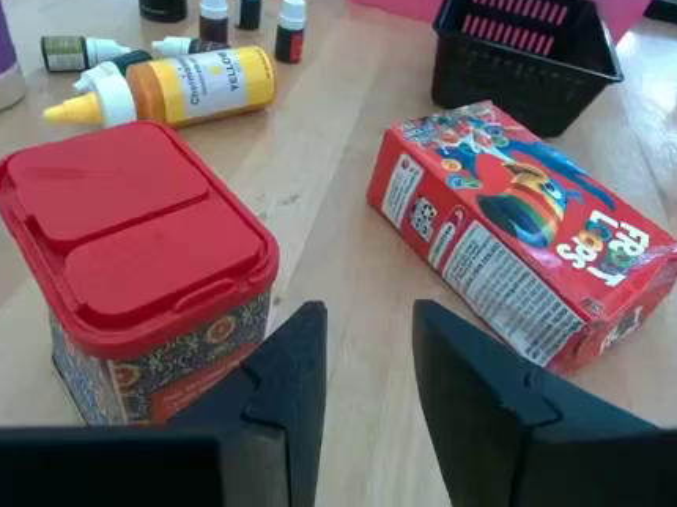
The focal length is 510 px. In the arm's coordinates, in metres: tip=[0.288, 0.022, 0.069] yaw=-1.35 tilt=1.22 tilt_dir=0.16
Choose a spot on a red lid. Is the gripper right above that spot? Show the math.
Red lid: at (148, 249)
Where the gripper would land: (311, 466)
Offset right in the image ≈ -0.049 m
Offset up in the image ≈ 0.012 m
Image right, in the arm's axes = (cos(yaw), sin(yaw)) = (cos(-1.35), sin(-1.35)) = (0.219, -0.976)
Image up, in the arm's axes = (-sin(yaw), cos(yaw)) = (0.976, 0.219)
Move = offset right * image right + offset up * image up = -0.049 * (0.219, -0.976) + 0.012 * (0.976, 0.219) = (0.001, 0.050) m
Goal = tip + move = (0.288, 0.022) + (0.001, 0.050) = (0.289, 0.072) m
Distance to move = sqrt(0.001^2 + 0.050^2) = 0.050 m
Lined up (within 0.02 m)? 0.050 >= 0.02, so no
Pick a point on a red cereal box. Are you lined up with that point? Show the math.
Red cereal box: at (561, 265)
Where the gripper would land: (311, 466)
Offset right in the image ≈ 0.084 m
Offset up in the image ≈ 0.061 m
Image right, in the arm's axes = (cos(yaw), sin(yaw)) = (cos(-1.35), sin(-1.35)) = (0.219, -0.976)
Image up, in the arm's axes = (-sin(yaw), cos(yaw)) = (0.976, 0.219)
Move = offset right * image right + offset up * image up = 0.084 * (0.219, -0.976) + 0.061 * (0.976, 0.219) = (0.078, -0.069) m
Goal = tip + move = (0.288, 0.022) + (0.078, -0.069) = (0.366, -0.047) m
Distance to move = sqrt(0.078^2 + (-0.069)^2) = 0.104 m
Lined up (within 0.02 m)? 0.104 >= 0.02, so no
